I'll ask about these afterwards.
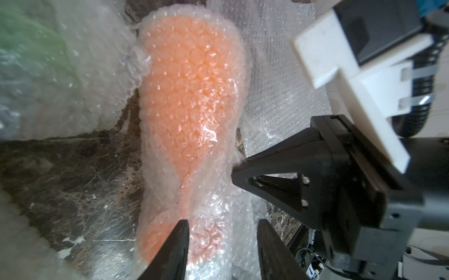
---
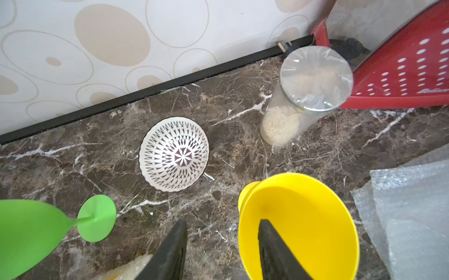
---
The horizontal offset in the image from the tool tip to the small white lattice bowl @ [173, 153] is 4 in left.
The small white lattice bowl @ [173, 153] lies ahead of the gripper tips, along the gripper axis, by 7 in.
